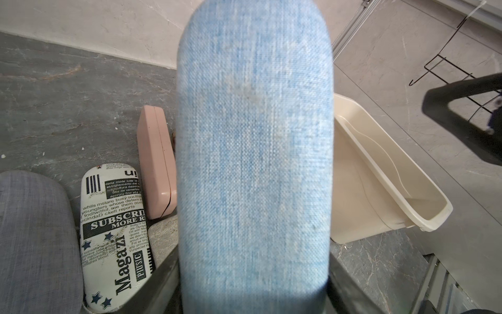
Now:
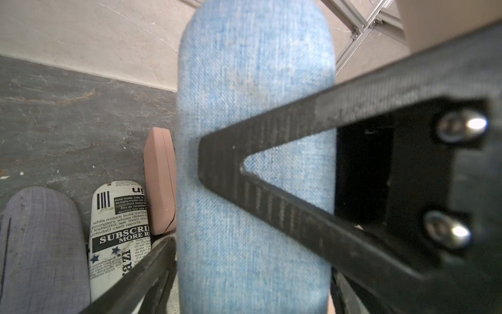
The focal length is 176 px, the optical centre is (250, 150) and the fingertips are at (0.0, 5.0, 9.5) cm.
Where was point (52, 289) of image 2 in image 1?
[37, 279]
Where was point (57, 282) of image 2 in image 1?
[43, 271]
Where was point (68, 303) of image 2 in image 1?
[57, 293]
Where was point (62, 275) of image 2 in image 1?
[49, 264]
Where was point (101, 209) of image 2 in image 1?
[91, 193]
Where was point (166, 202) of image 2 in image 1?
[162, 186]
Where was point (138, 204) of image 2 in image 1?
[132, 188]
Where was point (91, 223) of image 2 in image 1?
[81, 208]
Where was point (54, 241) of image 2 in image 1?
[39, 229]
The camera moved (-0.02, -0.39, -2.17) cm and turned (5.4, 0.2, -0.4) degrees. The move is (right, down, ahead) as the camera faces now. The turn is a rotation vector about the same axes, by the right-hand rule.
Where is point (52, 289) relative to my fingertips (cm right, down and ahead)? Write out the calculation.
In image 1: (37, 279)
Lens distortion: small
Corrected for the turn = (37, 279) rotated by (-5.4, -0.2, 0.4) degrees = (17, 305)
Shift in x = 17 - 52 = -35 px
Pixels from centre = 17 - 250 = -233 px
Depth = (focal length * move right - pixels from centre * move ahead) / shift = (176 * (-0.02) - (-233) * (-2.17)) / (-35) = (-3.52 - 505.61) / (-35) = -509.13 / (-35) = 14.5 cm
Right of the camera ≈ -16.4 cm
Down from the camera ≈ 10.8 cm
From the fingertips = (right, down, depth) - fingertips = (-16.4, 10.8, 14.5) - (0.0, 5.0, 9.5) = (-16.4, 5.8, 5.0) cm
Between the fingers? no
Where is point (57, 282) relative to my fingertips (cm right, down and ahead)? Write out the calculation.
In image 1: (43, 271)
Lens distortion: small
Corrected for the turn = (43, 271) rotated by (-5.4, -0.2, 0.4) degrees = (25, 296)
Shift in x = 25 - 57 = -32 px
Pixels from centre = 25 - 250 = -225 px
Depth = (focal length * move right - pixels from centre * move ahead) / shift = (176 * (-0.02) - (-225) * (-2.17)) / (-32) = (-3.52 - 488.25) / (-32) = -491.77 / (-32) = 15.4 cm
Right of the camera ≈ -17.0 cm
Down from the camera ≈ 10.9 cm
From the fingertips = (right, down, depth) - fingertips = (-17.0, 10.9, 15.4) - (0.0, 5.0, 9.5) = (-17.0, 5.9, 5.9) cm
Between the fingers? no
